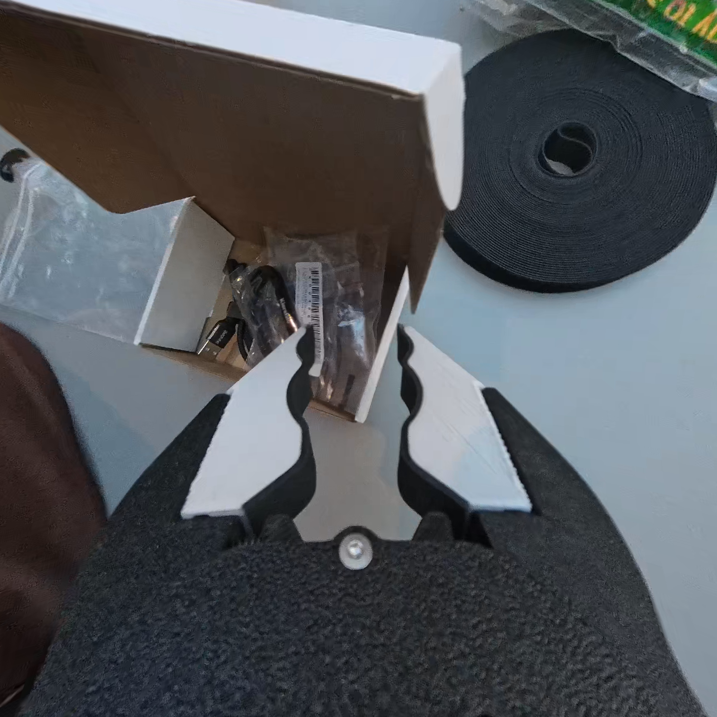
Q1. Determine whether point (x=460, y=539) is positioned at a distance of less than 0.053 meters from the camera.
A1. No

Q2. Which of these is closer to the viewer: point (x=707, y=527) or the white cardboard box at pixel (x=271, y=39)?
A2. The white cardboard box at pixel (x=271, y=39)

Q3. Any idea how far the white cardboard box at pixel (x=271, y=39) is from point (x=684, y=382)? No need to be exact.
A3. About 0.30 meters

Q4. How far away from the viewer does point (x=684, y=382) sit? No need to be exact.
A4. About 0.21 meters

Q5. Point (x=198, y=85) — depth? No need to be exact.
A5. About 0.11 meters

